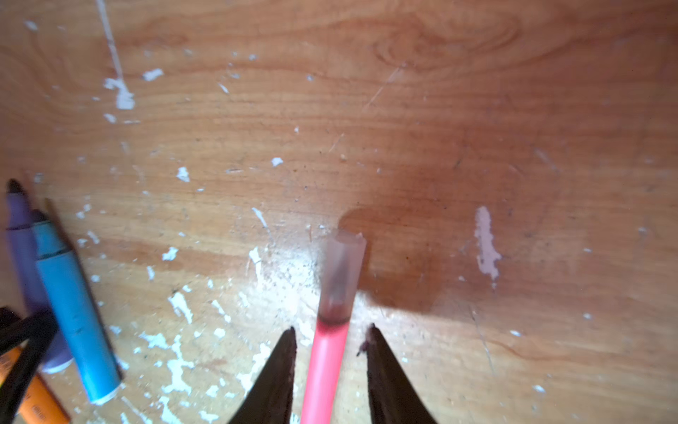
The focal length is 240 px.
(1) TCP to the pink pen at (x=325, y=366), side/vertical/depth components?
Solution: 0.001 meters left, then 0.018 meters down, then 0.001 meters forward.
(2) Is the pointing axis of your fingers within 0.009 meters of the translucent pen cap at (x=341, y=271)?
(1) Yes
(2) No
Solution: (2) No
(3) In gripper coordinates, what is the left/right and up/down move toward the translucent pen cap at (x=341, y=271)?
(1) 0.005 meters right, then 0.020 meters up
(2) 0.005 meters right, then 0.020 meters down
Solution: (1) 0.005 meters right, then 0.020 meters up
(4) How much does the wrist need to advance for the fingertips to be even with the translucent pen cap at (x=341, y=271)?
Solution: 0.015 meters.
